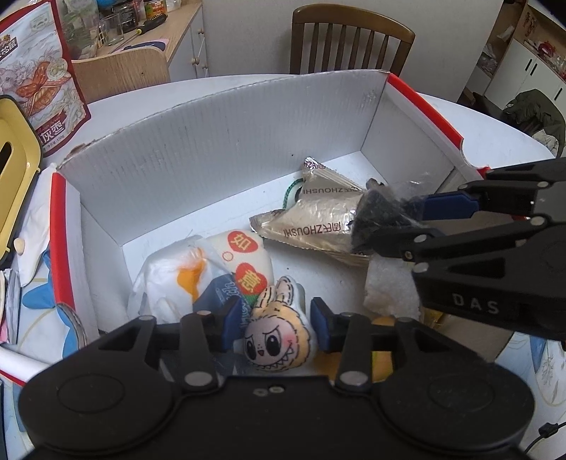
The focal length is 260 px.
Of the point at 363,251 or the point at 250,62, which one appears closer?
the point at 363,251

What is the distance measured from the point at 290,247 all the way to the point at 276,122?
4.10 inches

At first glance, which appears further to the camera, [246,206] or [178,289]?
[246,206]

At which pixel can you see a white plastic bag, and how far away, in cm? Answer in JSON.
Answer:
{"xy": [170, 280], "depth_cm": 12.8}

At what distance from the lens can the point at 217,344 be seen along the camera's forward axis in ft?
0.318

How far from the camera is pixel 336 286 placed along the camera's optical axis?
0.695 feet

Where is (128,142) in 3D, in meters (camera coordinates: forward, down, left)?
(0.144, -0.065, 0.098)

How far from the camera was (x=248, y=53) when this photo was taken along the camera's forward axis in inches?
33.09

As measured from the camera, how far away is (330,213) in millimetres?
193

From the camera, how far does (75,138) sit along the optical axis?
285mm

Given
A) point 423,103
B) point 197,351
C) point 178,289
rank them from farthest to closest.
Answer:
point 423,103, point 178,289, point 197,351

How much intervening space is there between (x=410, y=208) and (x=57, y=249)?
210mm

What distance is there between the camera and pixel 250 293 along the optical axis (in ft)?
0.552

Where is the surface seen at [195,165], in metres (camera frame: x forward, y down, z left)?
(0.192, -0.059, 0.064)

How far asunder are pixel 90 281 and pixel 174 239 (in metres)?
0.104

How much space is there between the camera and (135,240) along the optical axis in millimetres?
220

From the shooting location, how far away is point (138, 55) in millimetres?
295

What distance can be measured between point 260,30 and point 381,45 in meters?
0.465
